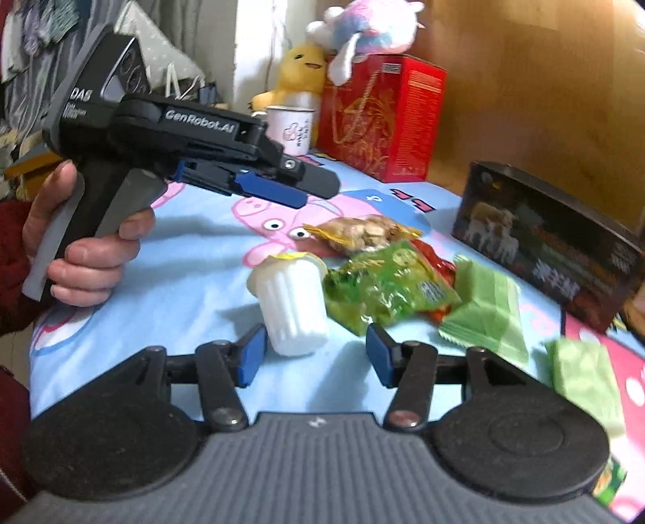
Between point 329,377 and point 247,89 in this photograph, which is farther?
point 247,89

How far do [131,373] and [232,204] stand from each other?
26.2cm

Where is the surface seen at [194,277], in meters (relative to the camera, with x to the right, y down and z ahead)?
(-0.087, 0.013, 0.205)

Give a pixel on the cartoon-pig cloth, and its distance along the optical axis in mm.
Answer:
(169,306), 177 mm

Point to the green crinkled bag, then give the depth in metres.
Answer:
(387, 286), 0.189 metres

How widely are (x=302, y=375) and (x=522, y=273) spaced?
0.738ft

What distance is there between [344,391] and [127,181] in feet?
0.548

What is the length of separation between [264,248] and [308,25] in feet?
1.619

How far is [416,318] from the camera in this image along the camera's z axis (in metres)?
0.183

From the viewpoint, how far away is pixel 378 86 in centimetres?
38.7

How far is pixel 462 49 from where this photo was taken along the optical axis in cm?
35.7

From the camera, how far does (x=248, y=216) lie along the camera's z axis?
0.953 feet

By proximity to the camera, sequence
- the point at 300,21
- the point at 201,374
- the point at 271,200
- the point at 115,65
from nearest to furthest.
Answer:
the point at 201,374 → the point at 115,65 → the point at 271,200 → the point at 300,21

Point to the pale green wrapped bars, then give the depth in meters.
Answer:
(487, 310), 0.161 meters

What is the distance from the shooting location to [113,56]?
11.4 centimetres

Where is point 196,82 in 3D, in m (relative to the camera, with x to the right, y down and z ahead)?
(-0.339, -0.505, 0.705)

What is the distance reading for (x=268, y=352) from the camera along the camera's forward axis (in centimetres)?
15.3

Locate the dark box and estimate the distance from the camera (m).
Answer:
[552, 246], 0.204 m

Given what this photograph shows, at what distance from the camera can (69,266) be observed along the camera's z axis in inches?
5.35

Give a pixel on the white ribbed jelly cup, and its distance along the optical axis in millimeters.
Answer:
[292, 302], 130 millimeters

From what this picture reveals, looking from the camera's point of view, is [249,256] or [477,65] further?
[477,65]

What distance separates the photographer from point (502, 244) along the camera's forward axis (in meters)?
0.247

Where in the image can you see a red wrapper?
[437,258]
